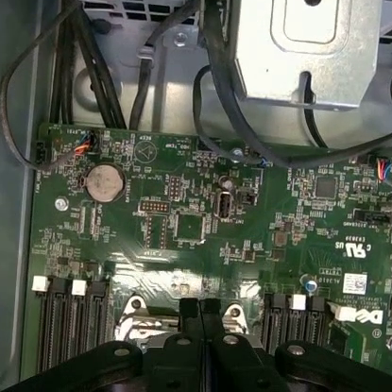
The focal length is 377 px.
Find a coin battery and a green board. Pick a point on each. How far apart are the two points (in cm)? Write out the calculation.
Coin battery: pixel (106, 182), depth ≈ 20.2 cm
Green board: pixel (192, 222), depth ≈ 21.0 cm
Difference across the image ≈ 5.2 cm
Depth difference = 21.0 - 20.2 = 0.8 cm
Distance = sqrt(difference across the image^2 + depth difference^2) = sqrt(5.2^2 + 0.8^2) = 5.3 cm
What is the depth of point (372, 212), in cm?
20.6
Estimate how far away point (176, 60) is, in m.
0.221
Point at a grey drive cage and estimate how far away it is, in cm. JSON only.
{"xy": [310, 24], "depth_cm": 12.5}
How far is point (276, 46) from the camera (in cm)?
12.6
